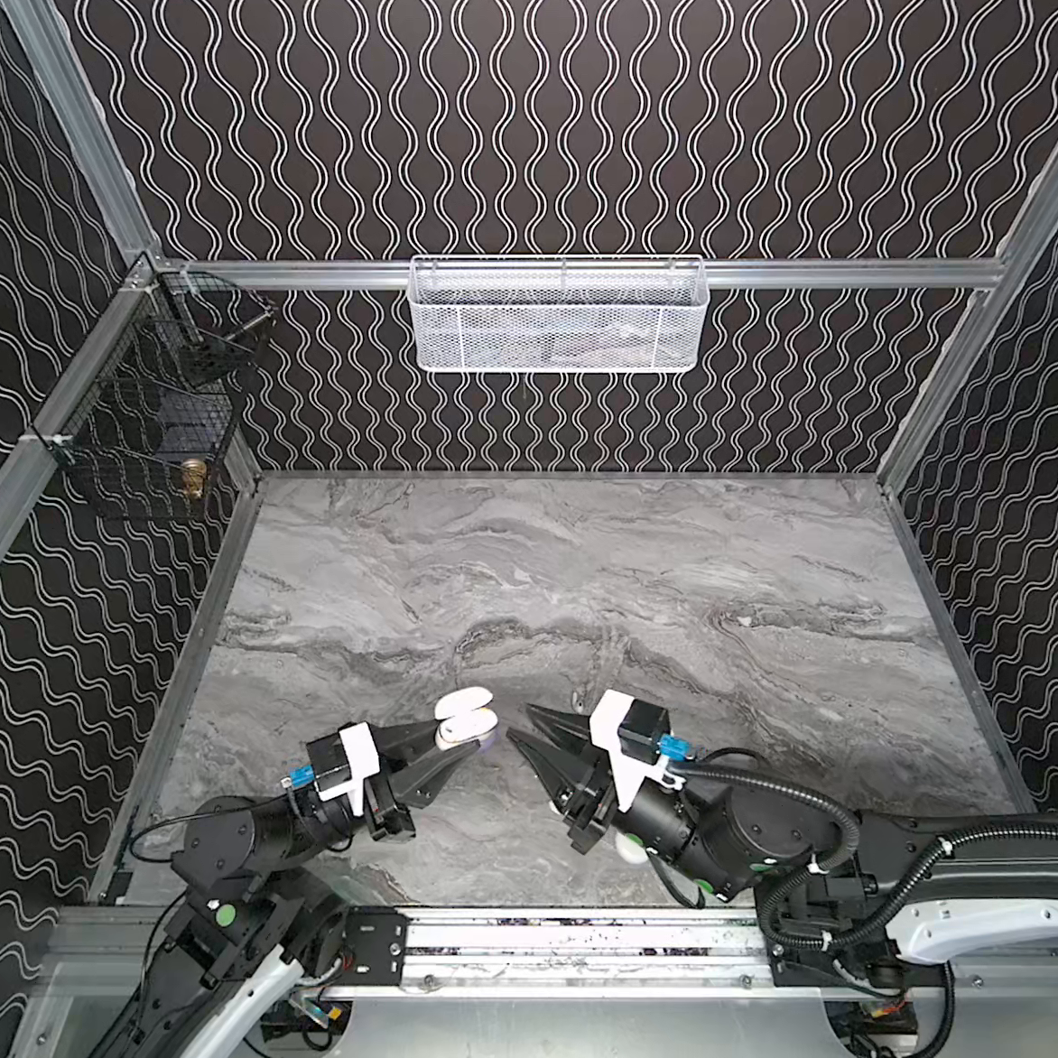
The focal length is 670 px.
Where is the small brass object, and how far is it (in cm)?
(194, 469), 83.4 cm
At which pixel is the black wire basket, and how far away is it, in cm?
(168, 377), 101.8 cm
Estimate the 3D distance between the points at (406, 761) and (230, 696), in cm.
49.8
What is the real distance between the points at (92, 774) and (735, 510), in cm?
102.8
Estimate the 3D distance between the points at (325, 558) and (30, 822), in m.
0.516
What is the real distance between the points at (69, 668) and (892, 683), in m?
1.089
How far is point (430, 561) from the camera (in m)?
1.112
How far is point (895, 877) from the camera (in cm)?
47.1
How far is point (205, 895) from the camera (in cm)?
48.2
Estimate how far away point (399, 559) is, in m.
1.114
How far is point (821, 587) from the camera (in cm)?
108.1
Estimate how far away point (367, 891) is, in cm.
80.4
